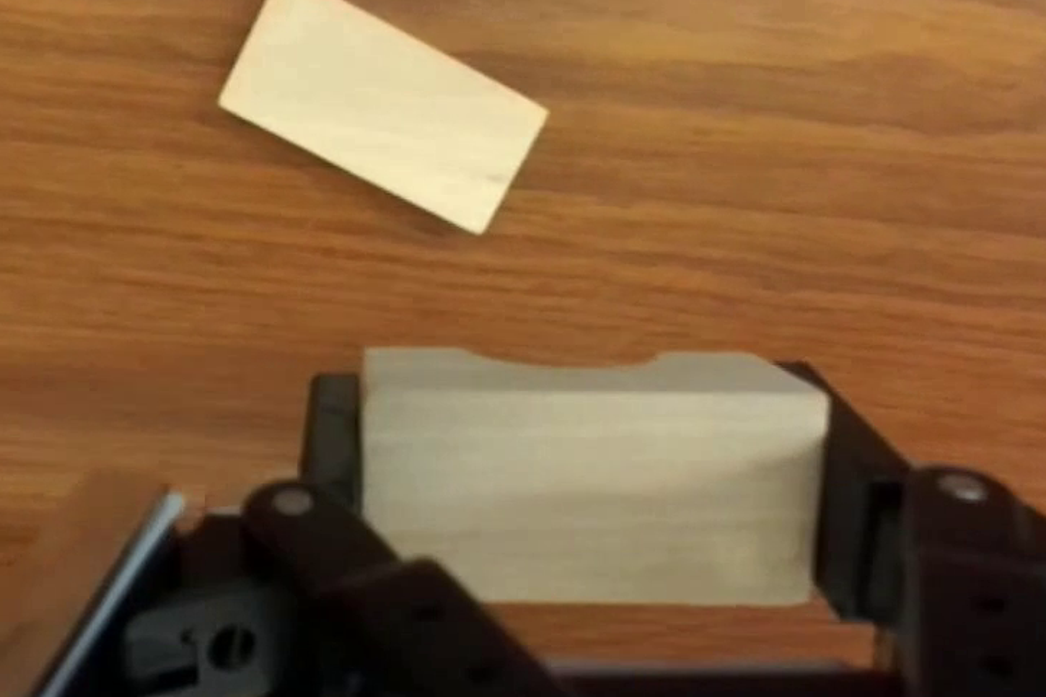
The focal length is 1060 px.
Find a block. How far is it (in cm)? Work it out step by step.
Position in the image: (341, 84)
Endpoints: (249, 36), (516, 173)
Size in pixels = √((516 − 249)² + (173 − 36)²) = 300 px
Real size ≈ 6.1 cm
Distance from the camera = focal length × real size / size in pixels = 1060 × 6.1 / 300 = 21.6 cm
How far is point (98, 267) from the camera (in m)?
0.240
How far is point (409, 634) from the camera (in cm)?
9.1
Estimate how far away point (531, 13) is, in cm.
23.0
